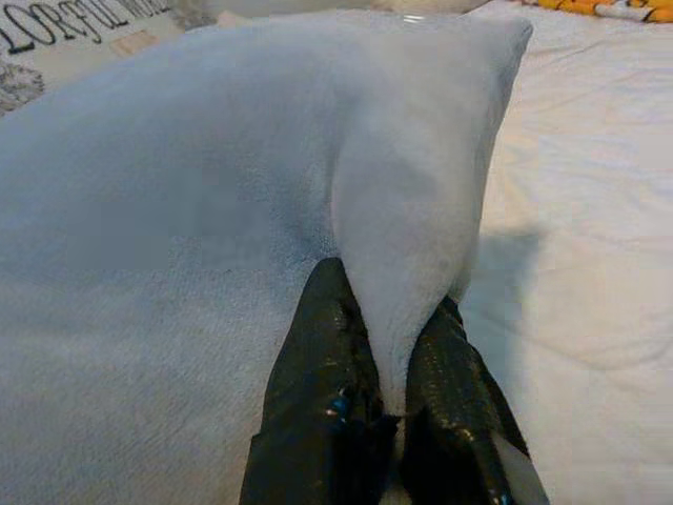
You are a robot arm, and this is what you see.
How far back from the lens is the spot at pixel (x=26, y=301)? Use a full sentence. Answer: From the viewpoint of this photo, the spot at pixel (x=26, y=301) is 9.8 cm away.
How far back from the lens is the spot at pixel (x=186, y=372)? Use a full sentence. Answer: From the viewpoint of this photo, the spot at pixel (x=186, y=372) is 8.7 cm away.
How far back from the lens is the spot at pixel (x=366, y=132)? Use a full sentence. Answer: From the viewpoint of this photo, the spot at pixel (x=366, y=132) is 10.3 cm away.
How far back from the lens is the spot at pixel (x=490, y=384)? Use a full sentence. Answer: From the viewpoint of this photo, the spot at pixel (x=490, y=384) is 6.2 cm away.
